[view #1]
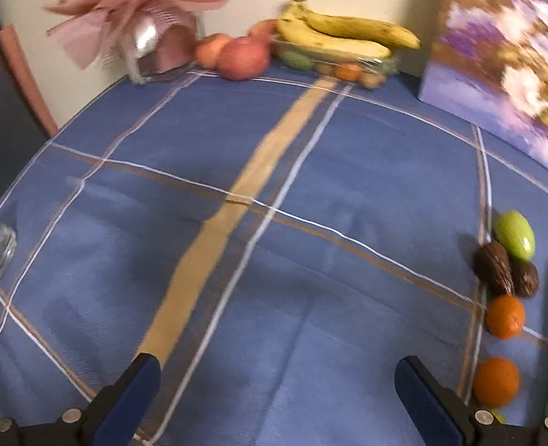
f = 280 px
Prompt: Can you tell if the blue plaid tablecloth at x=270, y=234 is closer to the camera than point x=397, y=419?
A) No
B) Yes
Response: A)

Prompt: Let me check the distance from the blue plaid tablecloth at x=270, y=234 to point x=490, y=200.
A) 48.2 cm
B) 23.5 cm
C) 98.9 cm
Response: B)

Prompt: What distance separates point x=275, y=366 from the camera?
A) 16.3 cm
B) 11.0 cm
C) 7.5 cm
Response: A)

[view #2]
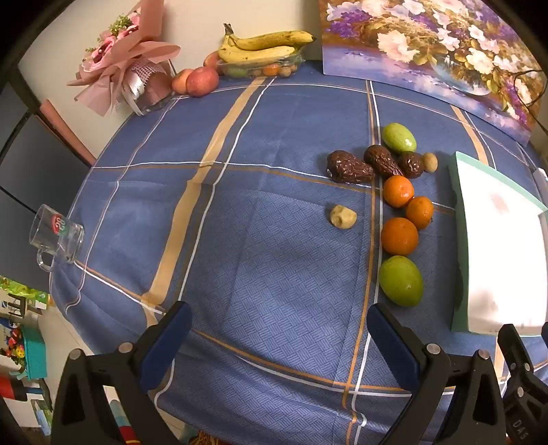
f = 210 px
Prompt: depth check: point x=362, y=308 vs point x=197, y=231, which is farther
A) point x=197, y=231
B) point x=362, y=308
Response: A)

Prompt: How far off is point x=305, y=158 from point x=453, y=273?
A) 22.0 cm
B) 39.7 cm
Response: A)

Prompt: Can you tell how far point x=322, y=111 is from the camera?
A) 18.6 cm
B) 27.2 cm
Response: B)

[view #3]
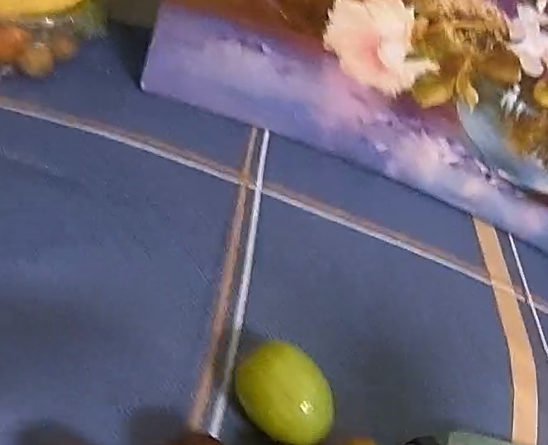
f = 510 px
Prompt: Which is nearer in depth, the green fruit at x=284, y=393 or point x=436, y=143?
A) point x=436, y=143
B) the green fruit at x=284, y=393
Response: B)

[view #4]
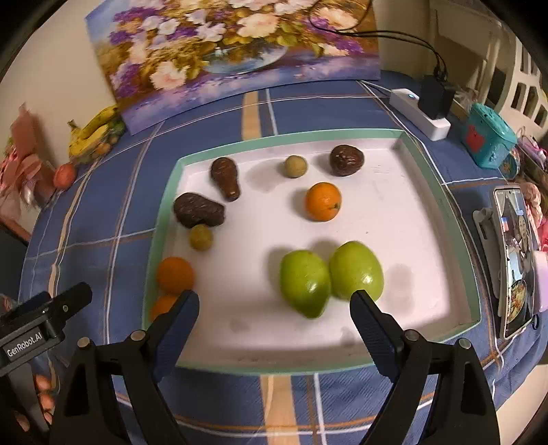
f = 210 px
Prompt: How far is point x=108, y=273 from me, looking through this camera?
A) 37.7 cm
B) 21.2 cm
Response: B)

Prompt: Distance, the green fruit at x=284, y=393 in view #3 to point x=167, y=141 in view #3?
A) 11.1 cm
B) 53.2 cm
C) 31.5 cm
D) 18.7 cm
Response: D)

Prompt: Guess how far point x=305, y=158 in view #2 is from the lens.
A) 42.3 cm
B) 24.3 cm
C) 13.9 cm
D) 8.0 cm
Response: B)

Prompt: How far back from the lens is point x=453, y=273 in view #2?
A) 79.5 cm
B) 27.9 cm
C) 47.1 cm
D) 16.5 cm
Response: D)

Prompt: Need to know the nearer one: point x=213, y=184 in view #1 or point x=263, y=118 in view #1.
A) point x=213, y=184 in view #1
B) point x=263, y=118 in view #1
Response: A)

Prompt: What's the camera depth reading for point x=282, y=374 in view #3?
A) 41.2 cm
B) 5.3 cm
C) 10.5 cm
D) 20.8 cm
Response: D)

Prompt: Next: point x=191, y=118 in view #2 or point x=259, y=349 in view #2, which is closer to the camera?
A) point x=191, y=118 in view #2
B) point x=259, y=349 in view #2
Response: B)

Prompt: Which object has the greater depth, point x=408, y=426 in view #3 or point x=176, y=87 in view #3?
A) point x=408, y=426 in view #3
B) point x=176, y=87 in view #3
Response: B)

